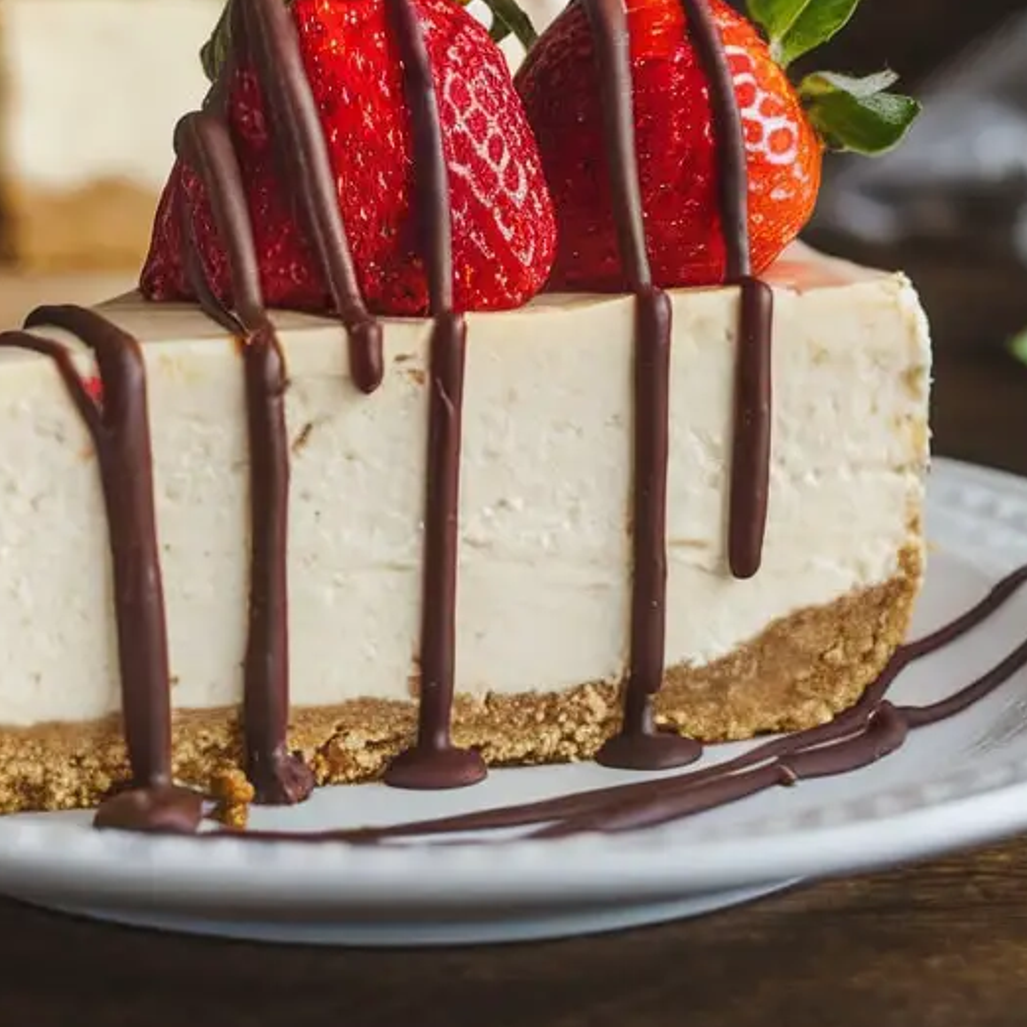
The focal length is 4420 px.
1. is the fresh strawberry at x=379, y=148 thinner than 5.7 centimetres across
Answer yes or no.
Yes
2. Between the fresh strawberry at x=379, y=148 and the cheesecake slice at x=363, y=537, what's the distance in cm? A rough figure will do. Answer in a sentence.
That's roughly 4 centimetres.
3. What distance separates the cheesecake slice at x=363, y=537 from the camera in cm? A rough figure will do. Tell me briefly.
Looks like 47 centimetres.
